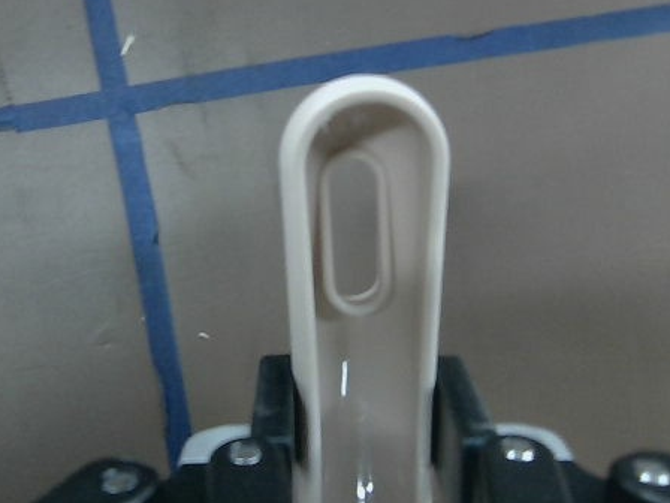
Q1. Where along the depth axis is the surface at (87, 301), counting from the camera?
A1. around 0.247 metres

Q2. Which is closest to the camera between the surface at (646, 175) and the surface at (296, 376)?
A2. the surface at (296, 376)

Q3. Depth estimate for the surface at (15, 428), please.
A3. around 0.249 metres

Q4. I'm wondering how far the surface at (15, 428) is from the surface at (646, 175).
A4. around 0.241 metres

Q5. If I'm looking through this camera, how far away is the surface at (482, 139)?
A5. around 0.247 metres

Q6. Quick one: depth of the surface at (8, 142)?
A6. around 0.243 metres

